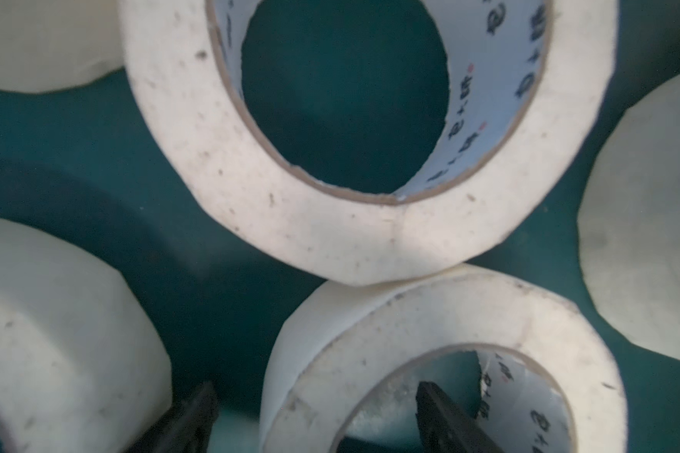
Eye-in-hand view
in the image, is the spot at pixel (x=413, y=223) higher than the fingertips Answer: Yes.
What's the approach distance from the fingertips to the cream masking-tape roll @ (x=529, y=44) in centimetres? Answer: 1.8 cm.
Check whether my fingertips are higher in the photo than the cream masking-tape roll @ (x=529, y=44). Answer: No.
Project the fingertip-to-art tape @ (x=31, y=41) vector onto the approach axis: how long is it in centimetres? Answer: 2.4 cm.
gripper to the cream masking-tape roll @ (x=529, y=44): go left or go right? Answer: Right.
